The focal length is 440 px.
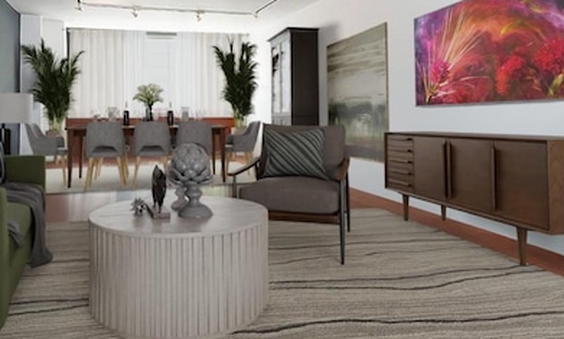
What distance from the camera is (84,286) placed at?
2.51 m

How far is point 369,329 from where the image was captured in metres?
2.16

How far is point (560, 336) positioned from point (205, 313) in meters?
1.56

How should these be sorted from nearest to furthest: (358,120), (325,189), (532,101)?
(325,189) < (532,101) < (358,120)

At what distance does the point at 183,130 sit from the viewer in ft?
20.0

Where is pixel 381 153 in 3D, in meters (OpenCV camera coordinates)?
(1.15, -0.21, 5.50)

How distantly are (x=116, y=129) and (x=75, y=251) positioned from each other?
9.45ft

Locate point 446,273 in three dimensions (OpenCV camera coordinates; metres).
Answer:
(0.98, 0.62, 2.96)

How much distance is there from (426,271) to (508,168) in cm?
91

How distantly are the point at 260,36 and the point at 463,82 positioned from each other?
5.59 meters

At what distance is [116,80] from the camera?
8.90 meters

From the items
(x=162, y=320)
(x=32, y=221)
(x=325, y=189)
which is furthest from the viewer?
(x=325, y=189)

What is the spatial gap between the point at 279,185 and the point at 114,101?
696 cm

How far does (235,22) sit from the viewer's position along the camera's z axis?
319 inches

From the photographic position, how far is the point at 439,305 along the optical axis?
8.10 feet

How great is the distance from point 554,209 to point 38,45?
768cm

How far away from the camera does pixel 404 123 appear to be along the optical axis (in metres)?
5.12

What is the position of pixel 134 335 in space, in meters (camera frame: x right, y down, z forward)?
(-0.64, 0.71, 1.93)

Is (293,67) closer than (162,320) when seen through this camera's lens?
No

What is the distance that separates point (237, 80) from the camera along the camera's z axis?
27.5ft

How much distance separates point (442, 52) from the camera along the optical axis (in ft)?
14.6

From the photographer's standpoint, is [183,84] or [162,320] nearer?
[162,320]

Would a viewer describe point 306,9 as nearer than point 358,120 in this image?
No
